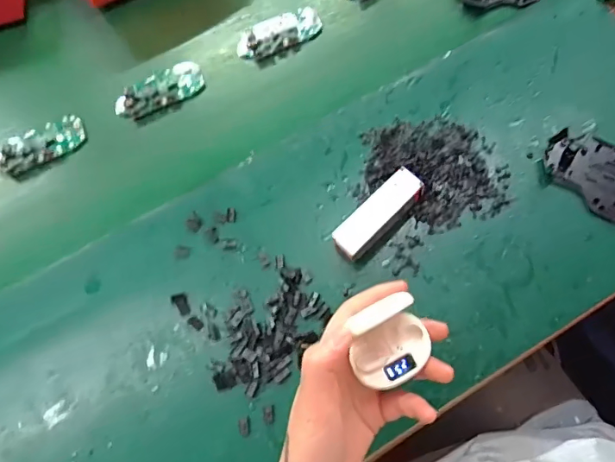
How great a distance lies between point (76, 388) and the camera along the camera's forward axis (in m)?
0.452

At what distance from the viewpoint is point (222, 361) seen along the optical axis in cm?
43.4

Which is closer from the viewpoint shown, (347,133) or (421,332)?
(421,332)

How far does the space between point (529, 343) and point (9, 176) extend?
1.820 feet

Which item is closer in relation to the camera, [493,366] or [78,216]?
[493,366]

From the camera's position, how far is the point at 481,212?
1.454 ft

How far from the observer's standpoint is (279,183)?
19.27 inches

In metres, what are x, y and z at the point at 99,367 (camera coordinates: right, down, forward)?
(-0.180, 0.119, 0.454)

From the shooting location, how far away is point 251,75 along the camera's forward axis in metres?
0.555

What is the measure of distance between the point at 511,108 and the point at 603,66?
0.105 meters

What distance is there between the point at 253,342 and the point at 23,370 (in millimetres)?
208

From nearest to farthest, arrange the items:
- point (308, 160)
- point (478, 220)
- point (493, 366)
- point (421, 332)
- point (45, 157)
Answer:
point (421, 332), point (493, 366), point (478, 220), point (308, 160), point (45, 157)

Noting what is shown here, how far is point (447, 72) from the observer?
49.7cm

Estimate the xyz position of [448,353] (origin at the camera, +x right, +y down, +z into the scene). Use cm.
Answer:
(12.3, 10.5, 40.4)

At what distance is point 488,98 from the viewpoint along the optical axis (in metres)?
0.483

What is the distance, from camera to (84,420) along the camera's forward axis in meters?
0.442

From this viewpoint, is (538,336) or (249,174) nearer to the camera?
(538,336)

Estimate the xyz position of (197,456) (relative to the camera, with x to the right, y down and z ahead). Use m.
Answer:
(-0.088, 0.187, 0.420)

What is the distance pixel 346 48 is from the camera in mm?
547

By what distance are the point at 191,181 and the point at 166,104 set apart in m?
0.112

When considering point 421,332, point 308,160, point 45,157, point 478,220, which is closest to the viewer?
point 421,332

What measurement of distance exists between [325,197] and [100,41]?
372mm

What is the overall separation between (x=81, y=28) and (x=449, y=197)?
50.5 centimetres
